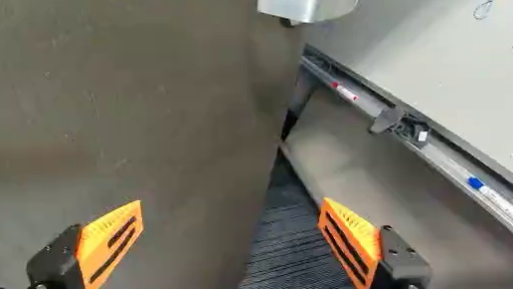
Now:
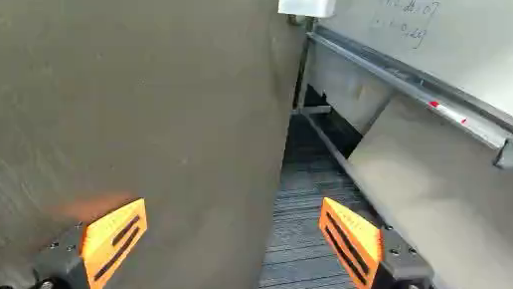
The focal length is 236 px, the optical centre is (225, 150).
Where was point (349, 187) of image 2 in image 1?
[284, 165]
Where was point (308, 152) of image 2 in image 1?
hidden
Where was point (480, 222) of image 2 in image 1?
[377, 186]
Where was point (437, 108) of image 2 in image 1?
[337, 88]
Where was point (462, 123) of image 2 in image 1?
[354, 100]
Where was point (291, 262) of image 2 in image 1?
hidden
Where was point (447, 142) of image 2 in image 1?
[355, 120]
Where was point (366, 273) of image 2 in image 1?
on the gripper
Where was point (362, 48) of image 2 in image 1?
hidden
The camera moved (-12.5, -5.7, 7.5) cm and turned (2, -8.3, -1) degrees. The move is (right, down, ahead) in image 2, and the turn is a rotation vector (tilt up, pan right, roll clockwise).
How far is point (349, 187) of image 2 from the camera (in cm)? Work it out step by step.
In image 1: (284, 165)
Lens distortion: small
Corrected for the turn = (284, 165) rotated by (-2, 8.3, 1) degrees = (322, 176)
Shift in x = 322 - 349 = -27 px
Pixels from centre = 322 - 225 = 97 px
Depth = (focal length * move right - pixels from centre * move ahead) / shift = (236 * (-12.5) - 97 * 7.5) / (-27) = (-2950 - 727.5) / (-27) = -3677.5 / (-27) = 136.2 cm
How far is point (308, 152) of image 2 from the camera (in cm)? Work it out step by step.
In image 1: hidden, so can't triangulate
Depth: about 160.6 cm
